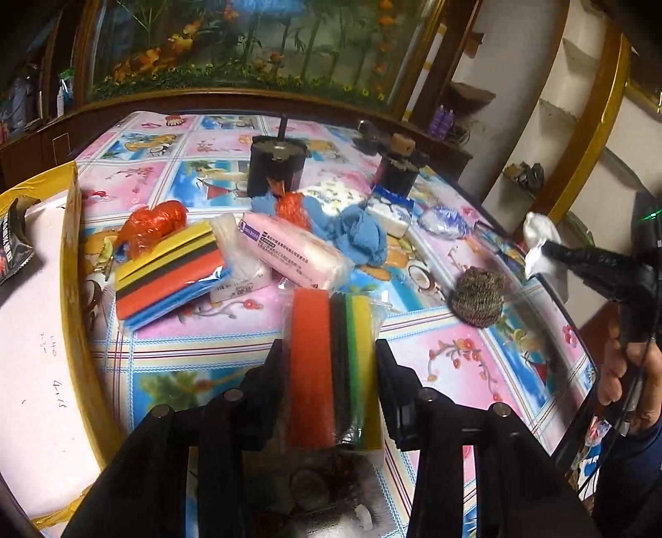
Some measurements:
> How far are the pink tissue pack at (296, 254) and the sponge pack at (333, 363) from each other?
7.9 cm.
> Let me know how far beyond the sponge pack at (333, 363) the worktop at (455, 356) sits along the viewing direction.
8.3 cm.
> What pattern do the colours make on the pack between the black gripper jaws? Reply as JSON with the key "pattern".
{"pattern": "stripes"}
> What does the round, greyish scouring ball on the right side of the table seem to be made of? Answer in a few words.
Coiled metal wire
> Looking at this photo, what's the depth of the knitted ball at (478, 294)?
19.9 cm.
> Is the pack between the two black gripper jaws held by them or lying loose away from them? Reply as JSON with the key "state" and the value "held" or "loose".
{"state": "held"}
